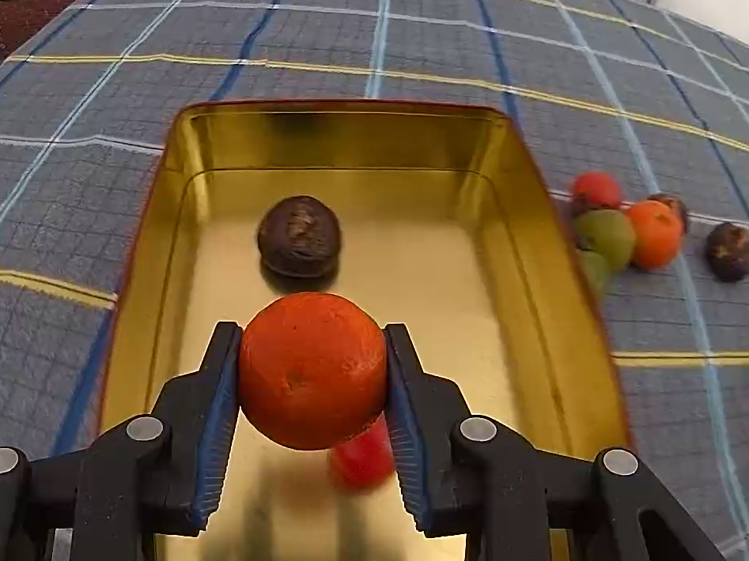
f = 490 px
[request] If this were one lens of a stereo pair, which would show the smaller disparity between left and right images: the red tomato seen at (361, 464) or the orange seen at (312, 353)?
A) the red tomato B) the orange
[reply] A) the red tomato
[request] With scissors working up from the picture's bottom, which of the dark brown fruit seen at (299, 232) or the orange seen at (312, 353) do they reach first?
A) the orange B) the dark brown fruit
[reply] A) the orange
